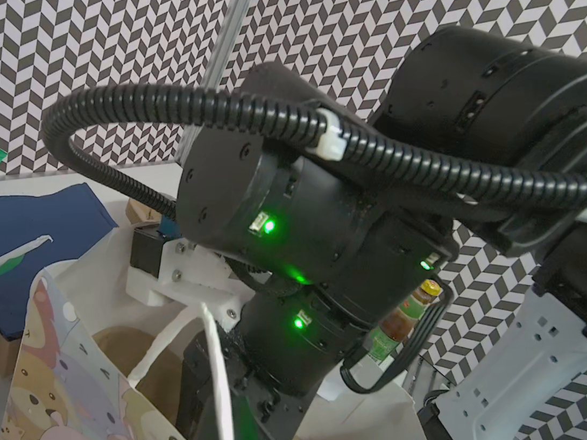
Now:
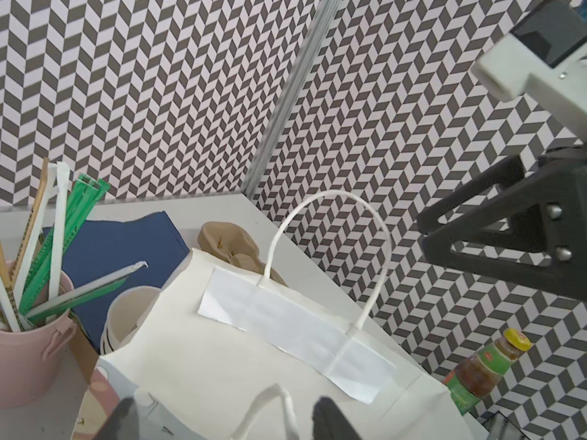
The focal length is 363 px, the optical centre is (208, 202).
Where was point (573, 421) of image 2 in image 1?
[474, 353]
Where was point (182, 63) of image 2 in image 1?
[98, 19]
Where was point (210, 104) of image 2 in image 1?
[133, 66]
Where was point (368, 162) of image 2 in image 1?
hidden
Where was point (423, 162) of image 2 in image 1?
hidden
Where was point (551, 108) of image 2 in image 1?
moved
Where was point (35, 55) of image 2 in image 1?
out of view
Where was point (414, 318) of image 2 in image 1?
hidden
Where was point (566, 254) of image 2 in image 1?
moved
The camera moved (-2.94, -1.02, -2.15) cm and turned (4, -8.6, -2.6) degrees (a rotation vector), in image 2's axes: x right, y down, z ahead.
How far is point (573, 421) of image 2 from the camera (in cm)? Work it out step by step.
In image 1: (474, 353)
Lens distortion: small, but non-square pixels can throw off triangulation
Depth ≈ 61.4 cm
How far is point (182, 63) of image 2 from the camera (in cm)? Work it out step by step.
In image 1: (98, 19)
Lens distortion: small, but non-square pixels can throw off triangulation
Depth ≈ 71.3 cm
